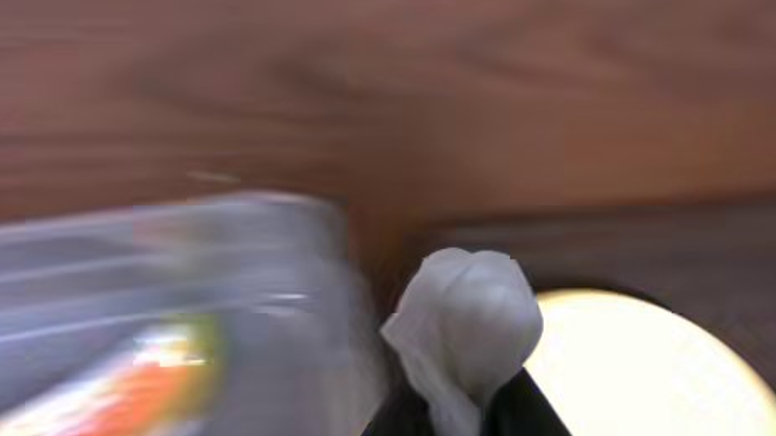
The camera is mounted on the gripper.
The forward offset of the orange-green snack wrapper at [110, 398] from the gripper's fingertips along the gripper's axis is 10.8 centimeters.
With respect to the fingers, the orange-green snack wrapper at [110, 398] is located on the left.
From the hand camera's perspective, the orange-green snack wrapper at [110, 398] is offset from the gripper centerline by 12.3 centimeters down.
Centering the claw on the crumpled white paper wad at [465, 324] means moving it 0.2 centimeters to the right and 2.2 centimeters up.
